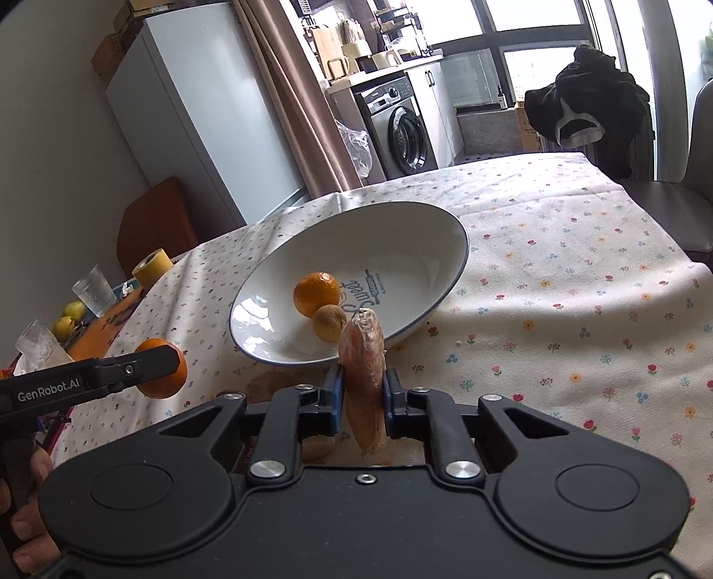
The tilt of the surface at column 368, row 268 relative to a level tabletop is 3°.
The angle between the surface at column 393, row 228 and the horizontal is 36°.
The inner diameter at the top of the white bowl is 19.3 cm.
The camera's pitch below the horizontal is 34°.
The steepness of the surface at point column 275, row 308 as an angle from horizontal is 32°.
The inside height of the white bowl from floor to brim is 3.3 cm.
